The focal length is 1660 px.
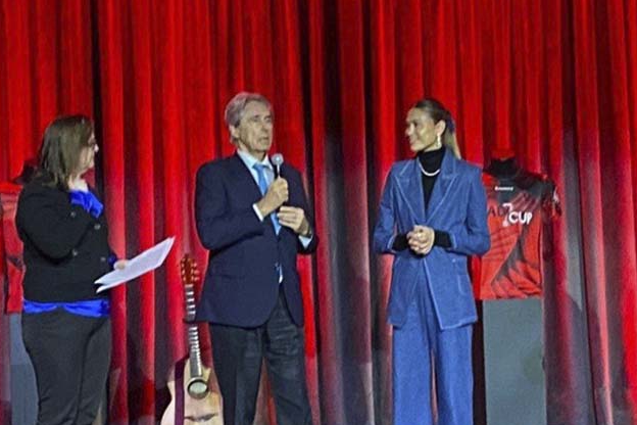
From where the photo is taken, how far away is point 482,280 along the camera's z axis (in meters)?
7.66

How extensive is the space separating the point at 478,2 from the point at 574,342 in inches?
71.8

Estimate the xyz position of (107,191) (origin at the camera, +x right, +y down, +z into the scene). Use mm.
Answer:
(-1049, -104, 8287)

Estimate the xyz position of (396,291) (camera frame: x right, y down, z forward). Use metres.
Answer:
(0.30, 0.30, 6.37)

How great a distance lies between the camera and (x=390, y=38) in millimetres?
8504

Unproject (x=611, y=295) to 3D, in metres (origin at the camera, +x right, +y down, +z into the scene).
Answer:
(1.52, 0.43, 8.62)

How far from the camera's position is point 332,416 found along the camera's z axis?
8314 mm

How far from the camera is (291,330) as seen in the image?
6.02 metres

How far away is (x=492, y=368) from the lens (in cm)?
754

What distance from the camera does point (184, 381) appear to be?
774 cm

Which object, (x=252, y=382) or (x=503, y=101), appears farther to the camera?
(x=503, y=101)

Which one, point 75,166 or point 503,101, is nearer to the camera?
point 75,166

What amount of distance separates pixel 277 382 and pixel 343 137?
2.68 m

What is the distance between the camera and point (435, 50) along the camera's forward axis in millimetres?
8558

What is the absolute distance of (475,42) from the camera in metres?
8.60

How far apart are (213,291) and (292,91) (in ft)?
8.61

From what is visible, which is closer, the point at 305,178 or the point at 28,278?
the point at 28,278

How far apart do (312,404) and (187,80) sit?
5.70 ft

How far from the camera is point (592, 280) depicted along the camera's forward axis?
853cm

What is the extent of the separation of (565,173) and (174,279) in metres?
2.11

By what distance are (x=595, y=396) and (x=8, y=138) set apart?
10.6 feet
